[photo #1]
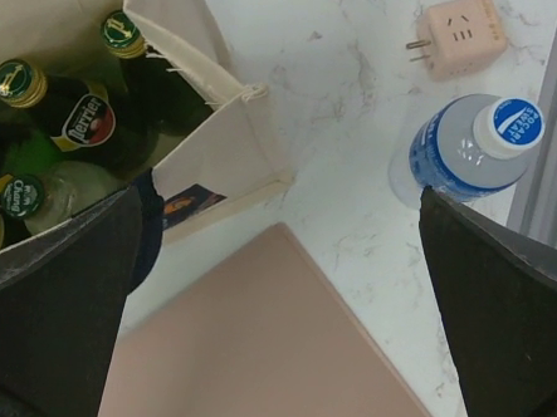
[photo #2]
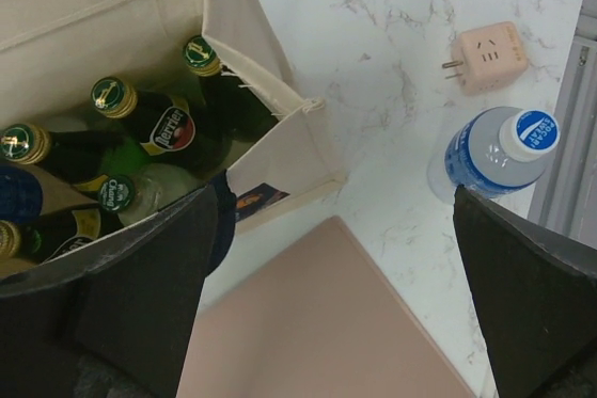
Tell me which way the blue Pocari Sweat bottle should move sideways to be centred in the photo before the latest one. left
